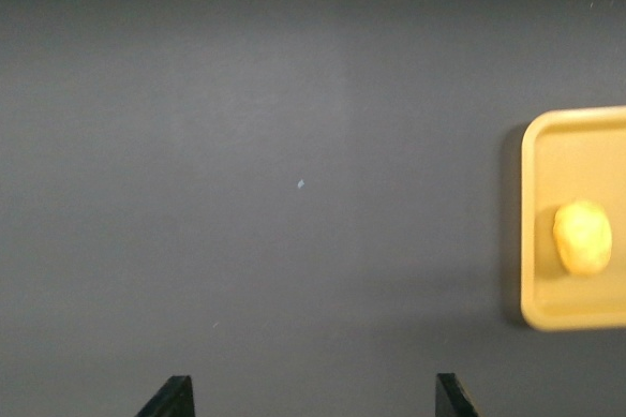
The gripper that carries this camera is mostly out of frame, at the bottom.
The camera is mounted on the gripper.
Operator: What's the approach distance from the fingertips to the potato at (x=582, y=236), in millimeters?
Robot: 311 millimeters
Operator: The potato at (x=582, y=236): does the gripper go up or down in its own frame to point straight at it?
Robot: Up
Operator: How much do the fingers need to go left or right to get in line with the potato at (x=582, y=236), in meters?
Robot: Right by 0.283 meters
